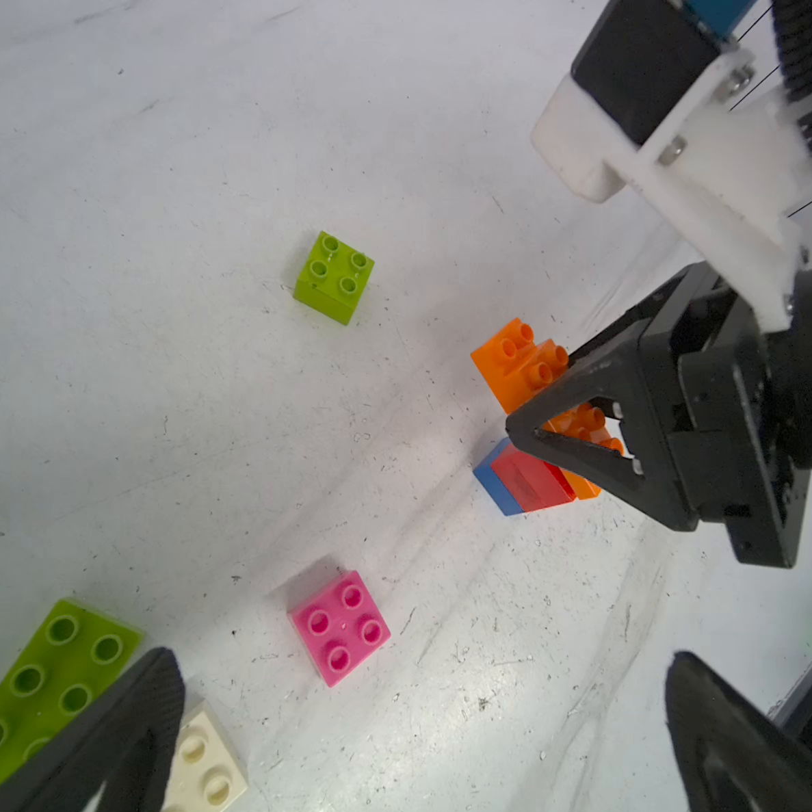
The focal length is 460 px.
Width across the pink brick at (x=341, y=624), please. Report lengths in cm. 3.1cm.
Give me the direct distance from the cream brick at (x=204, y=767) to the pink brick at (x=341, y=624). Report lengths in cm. 6.2cm.
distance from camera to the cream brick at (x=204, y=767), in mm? 161mm.
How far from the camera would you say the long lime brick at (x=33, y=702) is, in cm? 15.4cm.
